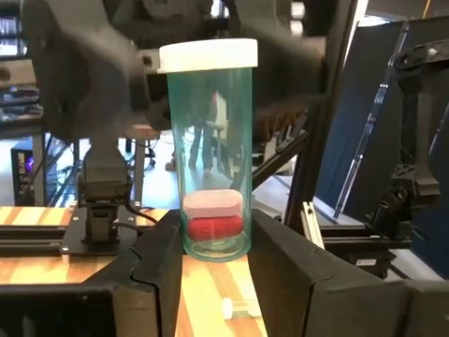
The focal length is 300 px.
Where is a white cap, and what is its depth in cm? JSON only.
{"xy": [222, 52], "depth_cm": 7.7}
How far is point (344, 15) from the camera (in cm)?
46.9
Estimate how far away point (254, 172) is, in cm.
53.8
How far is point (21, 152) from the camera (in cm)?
227.2
